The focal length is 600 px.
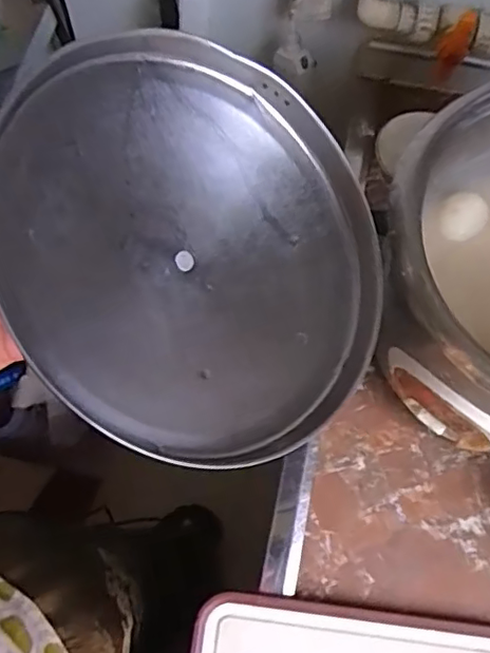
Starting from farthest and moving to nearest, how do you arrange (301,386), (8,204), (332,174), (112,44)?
(332,174) → (301,386) → (112,44) → (8,204)

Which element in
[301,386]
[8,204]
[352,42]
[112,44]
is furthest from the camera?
[352,42]

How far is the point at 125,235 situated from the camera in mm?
347

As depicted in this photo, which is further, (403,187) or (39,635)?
(403,187)

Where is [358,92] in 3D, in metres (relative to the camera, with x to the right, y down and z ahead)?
(0.141, -0.291, 0.729)

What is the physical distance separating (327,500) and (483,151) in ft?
1.126

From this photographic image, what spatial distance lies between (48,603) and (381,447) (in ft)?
1.029

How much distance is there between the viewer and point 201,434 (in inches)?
12.81

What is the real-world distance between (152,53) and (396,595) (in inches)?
18.79

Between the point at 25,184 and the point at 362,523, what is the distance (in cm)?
42.2

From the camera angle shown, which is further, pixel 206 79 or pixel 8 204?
pixel 206 79

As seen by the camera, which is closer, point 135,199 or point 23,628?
point 135,199

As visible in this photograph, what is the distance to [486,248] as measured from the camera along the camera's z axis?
0.520m

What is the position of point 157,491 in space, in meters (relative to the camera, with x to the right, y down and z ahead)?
(-0.184, 0.348, 1.311)

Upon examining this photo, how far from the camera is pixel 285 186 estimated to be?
1.325ft

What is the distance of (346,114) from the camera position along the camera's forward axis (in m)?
0.746

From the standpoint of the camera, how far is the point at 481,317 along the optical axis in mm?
514

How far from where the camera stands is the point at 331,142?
1.323 ft

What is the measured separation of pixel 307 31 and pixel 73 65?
41.5 centimetres

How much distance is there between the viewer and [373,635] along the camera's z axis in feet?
1.682

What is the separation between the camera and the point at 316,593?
1.771ft

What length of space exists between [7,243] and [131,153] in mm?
103

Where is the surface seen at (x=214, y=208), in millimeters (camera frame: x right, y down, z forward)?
(-19, -77, 386)
